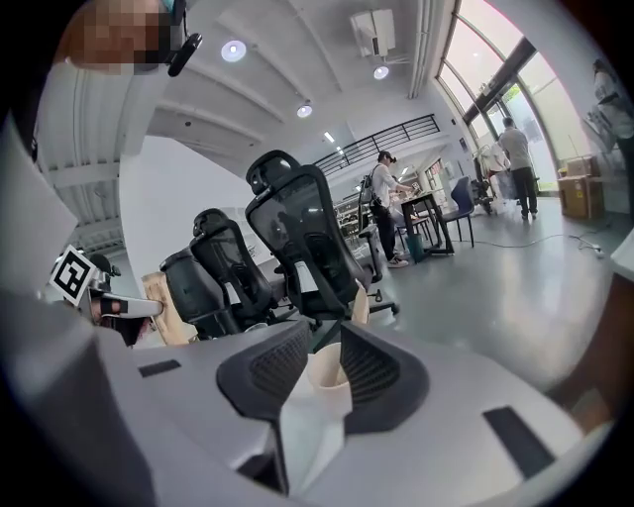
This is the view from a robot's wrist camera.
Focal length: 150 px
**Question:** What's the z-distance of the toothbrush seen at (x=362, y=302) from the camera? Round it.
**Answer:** 16 cm.

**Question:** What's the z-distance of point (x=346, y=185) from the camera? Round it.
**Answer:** 577 cm.

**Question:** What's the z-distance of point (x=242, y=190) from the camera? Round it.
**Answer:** 353 cm.

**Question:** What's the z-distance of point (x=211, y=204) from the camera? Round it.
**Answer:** 257 cm.

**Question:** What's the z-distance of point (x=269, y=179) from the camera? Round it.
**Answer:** 61 cm.

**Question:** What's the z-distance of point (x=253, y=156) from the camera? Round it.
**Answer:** 587 cm.

